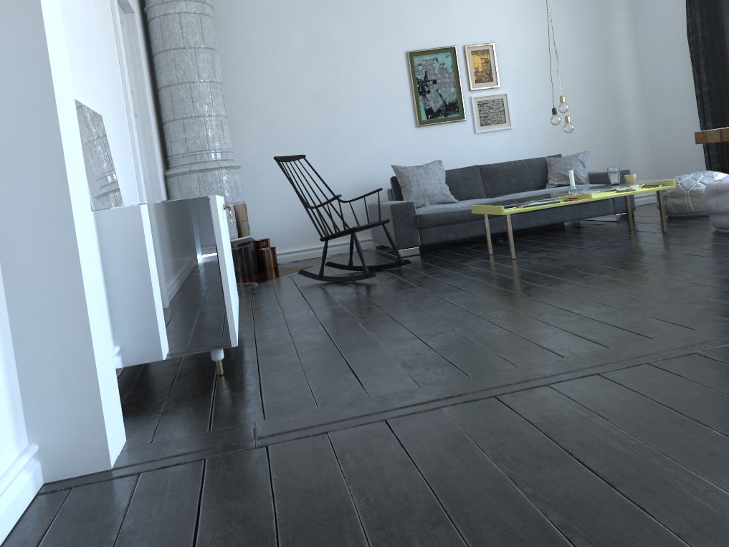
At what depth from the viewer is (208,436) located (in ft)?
6.44

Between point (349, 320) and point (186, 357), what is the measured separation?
829mm

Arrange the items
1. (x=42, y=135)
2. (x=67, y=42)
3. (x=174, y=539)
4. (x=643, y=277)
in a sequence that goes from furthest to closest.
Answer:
(x=643, y=277) → (x=67, y=42) → (x=42, y=135) → (x=174, y=539)

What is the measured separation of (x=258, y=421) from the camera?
2.05 m

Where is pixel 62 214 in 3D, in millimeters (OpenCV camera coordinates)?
(-830, -162, 1726)

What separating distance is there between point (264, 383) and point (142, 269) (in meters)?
0.65

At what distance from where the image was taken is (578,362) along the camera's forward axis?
2.14 metres

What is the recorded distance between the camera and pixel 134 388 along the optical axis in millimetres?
2630

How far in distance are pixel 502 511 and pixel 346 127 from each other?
5.56 metres

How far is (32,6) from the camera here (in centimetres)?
165

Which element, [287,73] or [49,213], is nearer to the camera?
[49,213]

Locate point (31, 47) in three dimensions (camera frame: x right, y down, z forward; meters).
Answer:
(-0.91, -0.61, 1.66)

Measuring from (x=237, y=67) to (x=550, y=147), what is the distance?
3.53 m

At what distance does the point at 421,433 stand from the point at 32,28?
153 cm

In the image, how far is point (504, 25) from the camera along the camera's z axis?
670 centimetres

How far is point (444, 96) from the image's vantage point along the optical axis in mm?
6658

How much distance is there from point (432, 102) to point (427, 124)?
25cm

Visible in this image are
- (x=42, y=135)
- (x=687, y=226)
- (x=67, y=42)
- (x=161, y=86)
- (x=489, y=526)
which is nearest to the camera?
(x=489, y=526)

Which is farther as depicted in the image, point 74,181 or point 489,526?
point 74,181

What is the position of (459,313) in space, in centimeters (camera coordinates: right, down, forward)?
(46, 19, 312)

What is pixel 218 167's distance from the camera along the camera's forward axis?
5.66 metres

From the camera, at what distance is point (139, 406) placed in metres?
2.38

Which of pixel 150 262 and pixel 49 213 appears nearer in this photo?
pixel 49 213
